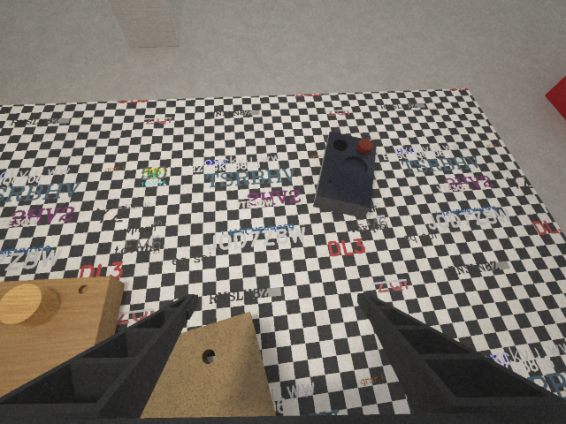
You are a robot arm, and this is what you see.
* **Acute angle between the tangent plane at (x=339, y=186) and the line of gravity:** 90 deg
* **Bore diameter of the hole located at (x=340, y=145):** 0.022 m
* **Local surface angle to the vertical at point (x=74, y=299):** 90 deg
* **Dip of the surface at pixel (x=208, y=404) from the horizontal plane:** 0 deg
